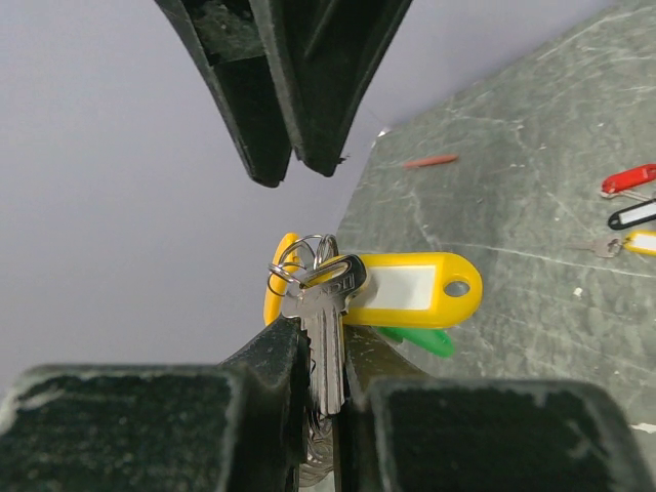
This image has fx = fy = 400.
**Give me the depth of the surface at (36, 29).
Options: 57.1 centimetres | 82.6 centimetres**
57.1 centimetres

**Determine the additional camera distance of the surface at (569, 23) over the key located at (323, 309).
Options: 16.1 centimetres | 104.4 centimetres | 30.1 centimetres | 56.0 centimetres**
56.0 centimetres

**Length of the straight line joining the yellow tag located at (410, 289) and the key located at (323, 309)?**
2.3 centimetres

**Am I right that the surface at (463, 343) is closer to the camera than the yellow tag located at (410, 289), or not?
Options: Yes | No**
No

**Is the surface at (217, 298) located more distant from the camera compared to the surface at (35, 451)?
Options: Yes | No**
Yes

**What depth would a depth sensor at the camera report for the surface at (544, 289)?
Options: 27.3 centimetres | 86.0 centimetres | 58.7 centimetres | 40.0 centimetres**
40.0 centimetres

